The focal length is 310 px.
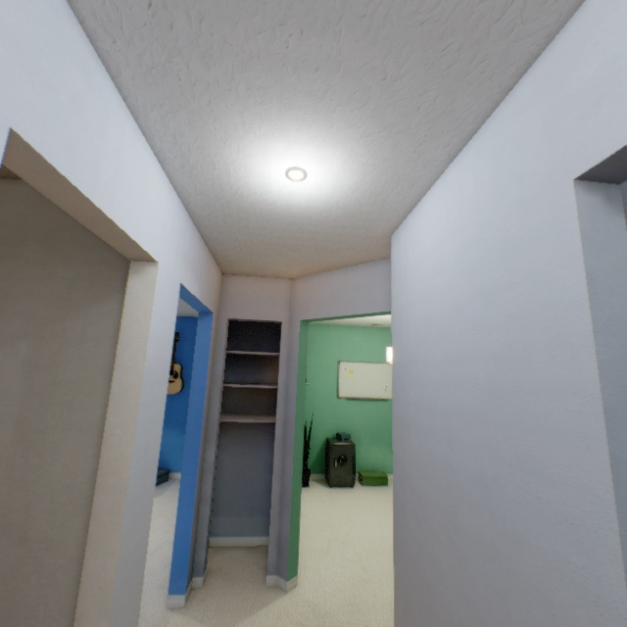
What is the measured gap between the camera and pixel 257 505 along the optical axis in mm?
3086

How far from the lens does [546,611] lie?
729 mm

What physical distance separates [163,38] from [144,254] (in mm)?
743

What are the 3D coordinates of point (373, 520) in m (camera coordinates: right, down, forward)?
(0.70, 2.40, 3.63)

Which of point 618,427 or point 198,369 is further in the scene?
point 198,369

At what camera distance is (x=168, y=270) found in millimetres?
1536

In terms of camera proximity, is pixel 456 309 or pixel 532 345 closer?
pixel 532 345

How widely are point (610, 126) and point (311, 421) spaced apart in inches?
187

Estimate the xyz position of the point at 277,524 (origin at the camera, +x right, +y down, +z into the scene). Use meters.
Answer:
(-0.29, 1.71, 2.54)

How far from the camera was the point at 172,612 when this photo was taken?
2.14 meters

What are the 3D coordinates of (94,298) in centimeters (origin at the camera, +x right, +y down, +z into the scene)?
(-101, -7, 145)

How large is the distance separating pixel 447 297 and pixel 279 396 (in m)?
1.86

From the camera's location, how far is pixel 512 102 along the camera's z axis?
0.94m

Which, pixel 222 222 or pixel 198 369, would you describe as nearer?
pixel 222 222

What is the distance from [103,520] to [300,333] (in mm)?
1817

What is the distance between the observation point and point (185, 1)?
0.75m

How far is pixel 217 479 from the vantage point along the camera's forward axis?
122 inches

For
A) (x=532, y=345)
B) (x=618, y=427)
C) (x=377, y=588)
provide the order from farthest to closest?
(x=377, y=588), (x=532, y=345), (x=618, y=427)

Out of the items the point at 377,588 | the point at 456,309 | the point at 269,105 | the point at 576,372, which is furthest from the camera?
the point at 377,588

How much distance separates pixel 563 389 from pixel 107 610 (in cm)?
168

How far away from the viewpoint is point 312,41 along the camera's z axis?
831 millimetres

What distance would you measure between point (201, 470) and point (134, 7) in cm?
266

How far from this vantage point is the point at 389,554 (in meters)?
2.96
